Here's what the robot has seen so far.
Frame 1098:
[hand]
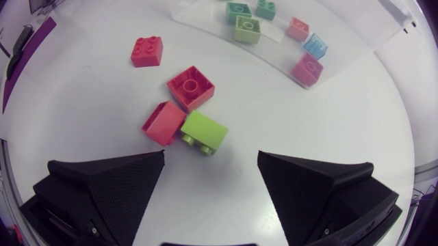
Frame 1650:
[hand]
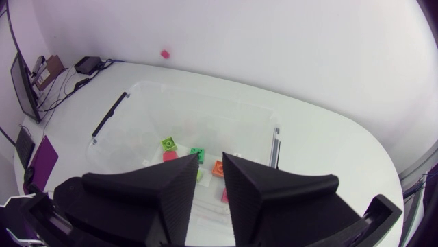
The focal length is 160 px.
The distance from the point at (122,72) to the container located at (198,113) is 57.1 cm.
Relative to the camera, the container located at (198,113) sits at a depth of 28.6 cm.
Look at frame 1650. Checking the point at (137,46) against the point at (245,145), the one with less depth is the point at (245,145).
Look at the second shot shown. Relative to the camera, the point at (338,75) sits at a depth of 35.5 cm.
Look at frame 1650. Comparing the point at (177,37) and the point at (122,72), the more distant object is the point at (122,72).
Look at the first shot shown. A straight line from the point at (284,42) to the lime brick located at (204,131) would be 12.0 cm long.
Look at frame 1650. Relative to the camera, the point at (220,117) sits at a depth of 27.6 cm.
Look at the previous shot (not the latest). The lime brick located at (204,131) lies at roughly 11.4 cm from the camera.
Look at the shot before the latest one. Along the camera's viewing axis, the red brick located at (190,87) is 14.2 cm out.
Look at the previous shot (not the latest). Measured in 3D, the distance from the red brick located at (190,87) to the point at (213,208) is 11.4 cm.
